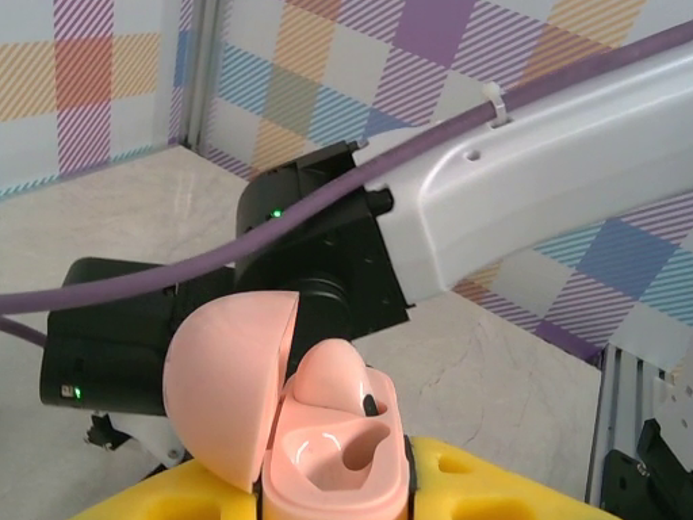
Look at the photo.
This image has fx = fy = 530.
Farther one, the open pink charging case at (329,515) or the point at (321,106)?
the point at (321,106)

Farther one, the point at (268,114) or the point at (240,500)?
the point at (268,114)

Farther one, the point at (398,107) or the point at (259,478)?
the point at (398,107)

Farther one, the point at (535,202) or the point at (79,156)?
the point at (79,156)

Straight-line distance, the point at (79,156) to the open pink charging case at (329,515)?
about 79 cm

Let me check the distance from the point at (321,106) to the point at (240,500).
about 79 cm

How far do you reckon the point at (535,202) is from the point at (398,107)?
about 58 cm

